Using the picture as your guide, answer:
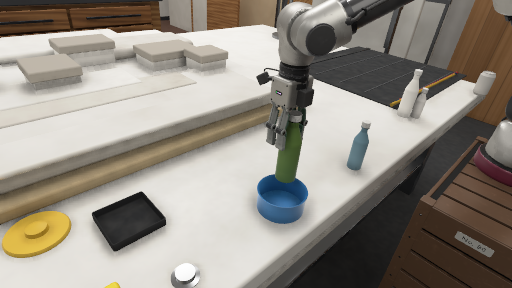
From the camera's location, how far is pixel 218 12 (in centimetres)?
492.6

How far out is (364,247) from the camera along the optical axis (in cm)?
166.9

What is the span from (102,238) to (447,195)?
0.807 metres

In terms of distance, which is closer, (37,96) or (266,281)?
(266,281)

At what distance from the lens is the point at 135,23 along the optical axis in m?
3.070

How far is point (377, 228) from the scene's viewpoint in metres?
1.797

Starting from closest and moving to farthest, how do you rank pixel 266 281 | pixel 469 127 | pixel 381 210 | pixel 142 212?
pixel 266 281
pixel 142 212
pixel 381 210
pixel 469 127

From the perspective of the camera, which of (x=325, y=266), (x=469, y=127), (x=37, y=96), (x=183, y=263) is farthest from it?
(x=469, y=127)

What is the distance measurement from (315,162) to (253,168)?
0.662ft

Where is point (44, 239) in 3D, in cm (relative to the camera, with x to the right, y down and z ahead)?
(-43.8, 19.8, 62.7)

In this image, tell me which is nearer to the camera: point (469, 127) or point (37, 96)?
point (37, 96)

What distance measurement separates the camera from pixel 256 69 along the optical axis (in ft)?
5.538

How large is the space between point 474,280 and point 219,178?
655mm

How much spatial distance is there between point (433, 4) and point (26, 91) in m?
3.662

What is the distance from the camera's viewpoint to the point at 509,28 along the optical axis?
2818 mm

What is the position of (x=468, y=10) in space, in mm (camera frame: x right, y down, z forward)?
(2215, -1391, 3158)

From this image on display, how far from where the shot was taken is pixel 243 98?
1075mm

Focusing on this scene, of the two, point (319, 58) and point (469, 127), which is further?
point (469, 127)

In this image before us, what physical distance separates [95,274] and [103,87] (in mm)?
677

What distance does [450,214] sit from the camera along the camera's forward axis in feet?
2.238

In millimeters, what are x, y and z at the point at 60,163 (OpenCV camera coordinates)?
(-475, 47, 736)

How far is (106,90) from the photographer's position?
1.034m

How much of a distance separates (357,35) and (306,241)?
2938mm
